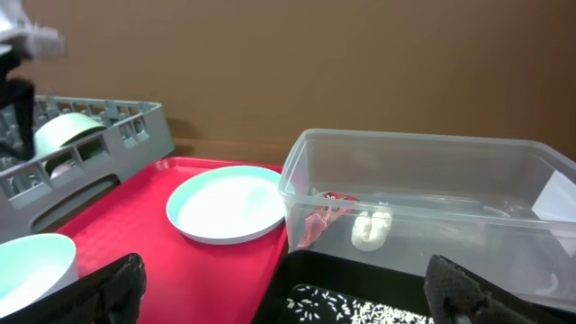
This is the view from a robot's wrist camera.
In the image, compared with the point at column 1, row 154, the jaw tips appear lower.
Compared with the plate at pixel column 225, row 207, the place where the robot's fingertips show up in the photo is lower.
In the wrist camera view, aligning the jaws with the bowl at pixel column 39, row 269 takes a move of 26.8 cm left and 16.6 cm down.
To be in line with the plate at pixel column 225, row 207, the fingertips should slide 9.1 cm left.
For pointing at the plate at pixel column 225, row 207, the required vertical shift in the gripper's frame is down.
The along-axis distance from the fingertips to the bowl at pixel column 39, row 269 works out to 16.3 cm.
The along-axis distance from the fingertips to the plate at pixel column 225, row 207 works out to 29.6 cm.
